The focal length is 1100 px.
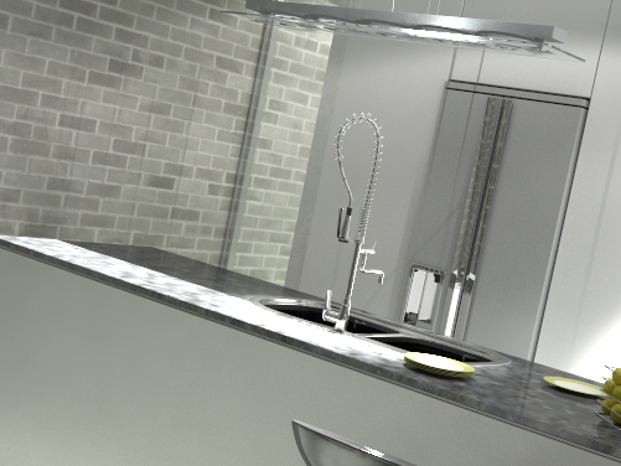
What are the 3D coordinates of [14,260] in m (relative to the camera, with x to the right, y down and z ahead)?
(-1.16, 0.11, 4.32)

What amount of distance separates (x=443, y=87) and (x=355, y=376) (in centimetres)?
246

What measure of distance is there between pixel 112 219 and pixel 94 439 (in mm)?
2567

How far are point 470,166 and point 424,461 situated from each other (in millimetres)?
2366

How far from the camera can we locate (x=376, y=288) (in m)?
5.55

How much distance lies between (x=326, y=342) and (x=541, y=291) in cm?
180

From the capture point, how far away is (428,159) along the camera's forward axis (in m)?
5.41

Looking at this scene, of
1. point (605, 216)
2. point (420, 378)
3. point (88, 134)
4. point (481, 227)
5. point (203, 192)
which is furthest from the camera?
point (203, 192)

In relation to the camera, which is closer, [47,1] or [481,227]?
[481,227]

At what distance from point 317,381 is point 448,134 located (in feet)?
7.40

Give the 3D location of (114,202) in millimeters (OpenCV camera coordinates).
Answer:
(-1129, -174, 6355)

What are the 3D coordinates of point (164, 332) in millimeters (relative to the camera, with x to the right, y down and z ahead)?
(-502, 343, 3775)

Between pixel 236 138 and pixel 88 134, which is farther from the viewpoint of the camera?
pixel 236 138

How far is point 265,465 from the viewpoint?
345 cm

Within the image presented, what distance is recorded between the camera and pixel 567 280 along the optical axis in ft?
16.1

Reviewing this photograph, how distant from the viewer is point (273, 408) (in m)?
3.45

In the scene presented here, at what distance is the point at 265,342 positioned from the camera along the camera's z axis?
349cm

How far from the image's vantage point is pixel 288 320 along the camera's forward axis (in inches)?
147

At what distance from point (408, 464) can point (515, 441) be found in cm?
31

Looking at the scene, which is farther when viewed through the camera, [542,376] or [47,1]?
[47,1]

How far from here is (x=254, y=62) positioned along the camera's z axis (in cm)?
701

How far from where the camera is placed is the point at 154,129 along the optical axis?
255 inches

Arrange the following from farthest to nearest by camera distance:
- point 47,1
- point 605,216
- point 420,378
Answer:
1. point 47,1
2. point 605,216
3. point 420,378
